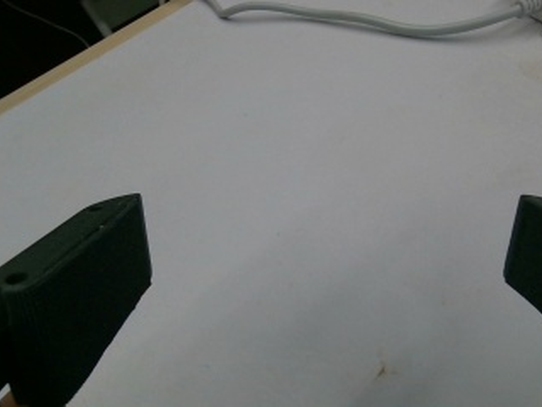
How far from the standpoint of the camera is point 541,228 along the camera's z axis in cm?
8.0

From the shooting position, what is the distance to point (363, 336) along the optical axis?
152 millimetres

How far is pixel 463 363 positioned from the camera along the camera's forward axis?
0.135 metres

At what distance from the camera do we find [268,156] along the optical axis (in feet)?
0.763

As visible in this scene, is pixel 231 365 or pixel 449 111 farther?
pixel 449 111

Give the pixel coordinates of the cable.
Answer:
(365,19)

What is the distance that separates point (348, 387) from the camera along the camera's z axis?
0.143 metres

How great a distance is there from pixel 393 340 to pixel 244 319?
0.068m

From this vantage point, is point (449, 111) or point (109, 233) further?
point (449, 111)

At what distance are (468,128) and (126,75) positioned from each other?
0.970 feet

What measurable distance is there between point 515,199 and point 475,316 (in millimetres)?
64

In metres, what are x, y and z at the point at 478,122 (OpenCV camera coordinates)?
(0.118, -0.046, 0.200)

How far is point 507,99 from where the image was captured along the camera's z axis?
20.4 centimetres

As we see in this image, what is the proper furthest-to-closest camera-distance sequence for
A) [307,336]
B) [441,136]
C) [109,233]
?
[441,136] > [307,336] > [109,233]

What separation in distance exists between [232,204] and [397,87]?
0.132 meters

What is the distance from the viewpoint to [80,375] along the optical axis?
0.070 meters

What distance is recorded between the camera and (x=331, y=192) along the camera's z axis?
7.94 inches

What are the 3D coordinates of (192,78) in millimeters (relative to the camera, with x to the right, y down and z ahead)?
(-65, -104, 313)
